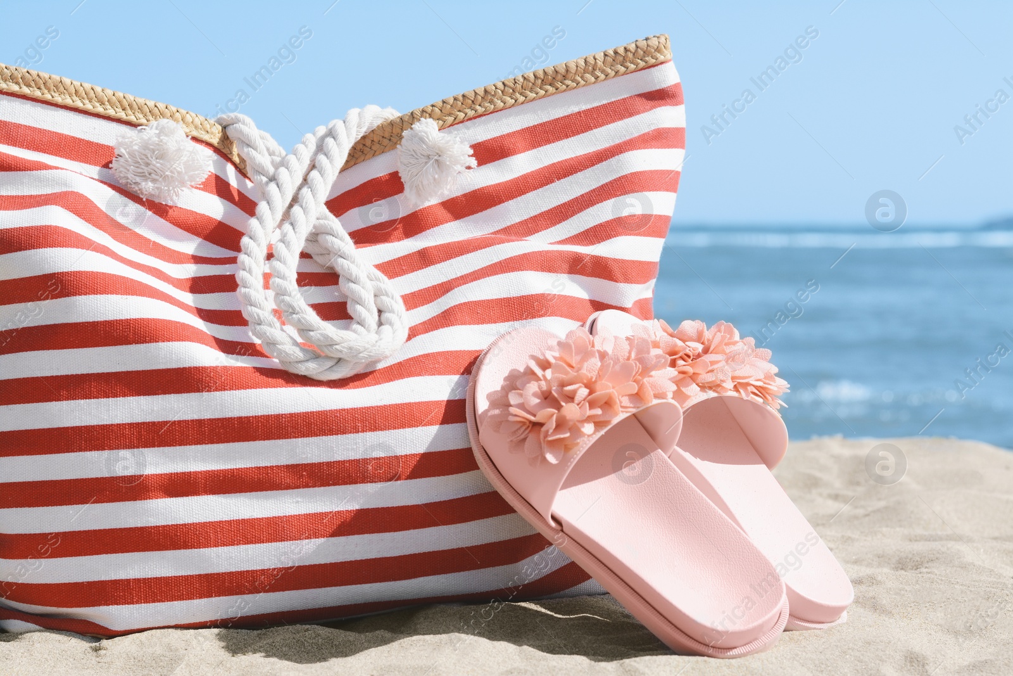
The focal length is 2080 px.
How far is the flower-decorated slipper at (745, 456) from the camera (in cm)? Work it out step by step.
Edge pixels: (699, 322), (801, 630)
Actual size across the view ≈ 20.9 cm
Apparent size = √((801 − 699)² + (630 − 322)²) = 324 px
Distance from the camera = focal length × actual size ÷ apparent size = 2080 × 20.9 ÷ 324 = 134.2 cm
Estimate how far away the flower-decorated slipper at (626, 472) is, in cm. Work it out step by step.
Edge pixels: (479, 358), (766, 648)
Actual size across the view ≈ 24.9 cm
Apparent size = √((766 − 479)² + (648 − 358)²) = 408 px
Distance from the camera = focal length × actual size ÷ apparent size = 2080 × 24.9 ÷ 408 = 126.9 cm
